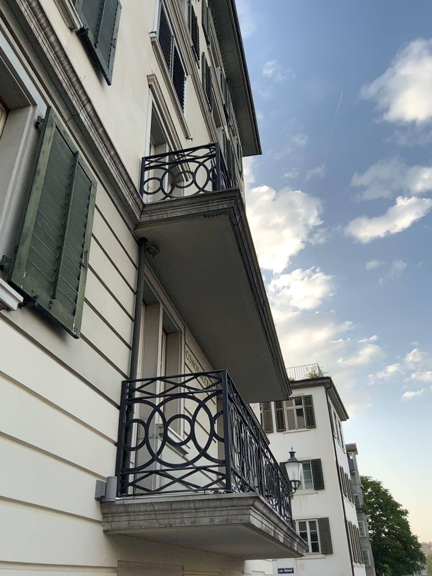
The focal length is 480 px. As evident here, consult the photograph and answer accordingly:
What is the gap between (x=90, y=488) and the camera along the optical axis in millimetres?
3107

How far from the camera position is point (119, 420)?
12.2 feet

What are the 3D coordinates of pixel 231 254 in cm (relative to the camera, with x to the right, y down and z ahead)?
(15, -33, 499)

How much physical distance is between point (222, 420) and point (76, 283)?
144 centimetres

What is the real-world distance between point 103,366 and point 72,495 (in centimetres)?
98

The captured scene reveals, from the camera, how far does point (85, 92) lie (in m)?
3.76

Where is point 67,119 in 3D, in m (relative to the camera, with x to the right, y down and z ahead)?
(-1.05, -1.18, 3.38)

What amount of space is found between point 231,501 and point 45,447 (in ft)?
4.13

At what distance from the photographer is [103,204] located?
3.96m

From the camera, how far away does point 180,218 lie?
14.8 ft

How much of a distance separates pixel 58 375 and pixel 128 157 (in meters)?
2.74

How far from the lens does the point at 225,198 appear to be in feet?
14.8

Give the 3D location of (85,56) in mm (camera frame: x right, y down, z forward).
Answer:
(-1179, -2067, 4316)

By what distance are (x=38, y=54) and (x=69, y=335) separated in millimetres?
1836

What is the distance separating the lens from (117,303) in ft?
13.4

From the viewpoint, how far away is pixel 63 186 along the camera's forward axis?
124 inches

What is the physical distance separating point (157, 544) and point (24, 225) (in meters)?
2.94

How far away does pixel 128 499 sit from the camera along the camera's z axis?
317 cm
